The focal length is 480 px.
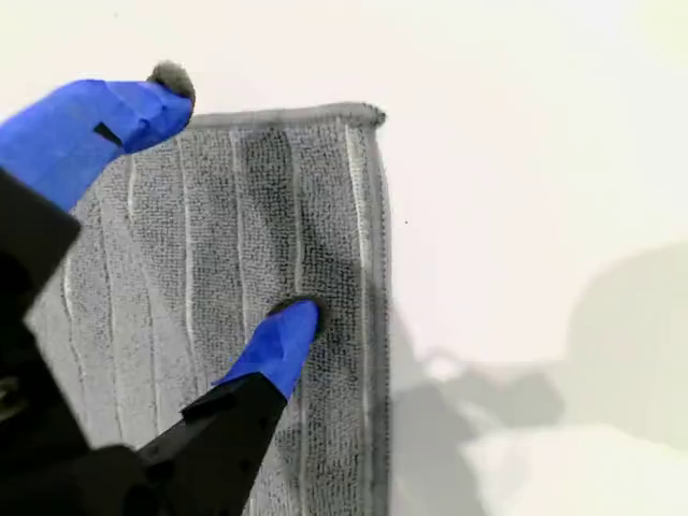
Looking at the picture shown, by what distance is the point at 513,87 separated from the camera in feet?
0.381

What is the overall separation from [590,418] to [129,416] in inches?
6.67

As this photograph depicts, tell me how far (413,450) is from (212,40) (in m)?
0.142

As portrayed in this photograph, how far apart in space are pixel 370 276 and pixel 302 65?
0.064 m

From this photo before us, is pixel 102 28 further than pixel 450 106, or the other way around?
pixel 102 28

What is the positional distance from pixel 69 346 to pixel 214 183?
0.110 m

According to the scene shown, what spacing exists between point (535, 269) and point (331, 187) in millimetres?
60

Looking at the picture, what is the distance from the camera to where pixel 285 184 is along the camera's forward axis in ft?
0.491

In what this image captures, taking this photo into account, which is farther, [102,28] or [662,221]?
[102,28]

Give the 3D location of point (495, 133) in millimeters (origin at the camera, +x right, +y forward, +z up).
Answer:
(36, 120, 30)

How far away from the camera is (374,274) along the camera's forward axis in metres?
0.140

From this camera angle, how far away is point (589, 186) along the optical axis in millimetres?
112

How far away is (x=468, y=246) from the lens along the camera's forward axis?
0.418ft

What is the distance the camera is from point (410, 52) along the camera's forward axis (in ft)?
0.414

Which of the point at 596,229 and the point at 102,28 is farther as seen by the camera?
the point at 102,28

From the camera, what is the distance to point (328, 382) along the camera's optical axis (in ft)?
0.507

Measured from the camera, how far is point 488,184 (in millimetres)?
122

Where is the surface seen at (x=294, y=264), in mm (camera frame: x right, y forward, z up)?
(-17, 153, -2)

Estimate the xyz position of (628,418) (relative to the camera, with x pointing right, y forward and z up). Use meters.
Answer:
(0.067, 0.116, -0.038)

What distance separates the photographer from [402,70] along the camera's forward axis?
0.128 meters

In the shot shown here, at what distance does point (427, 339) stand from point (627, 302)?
5.0 centimetres
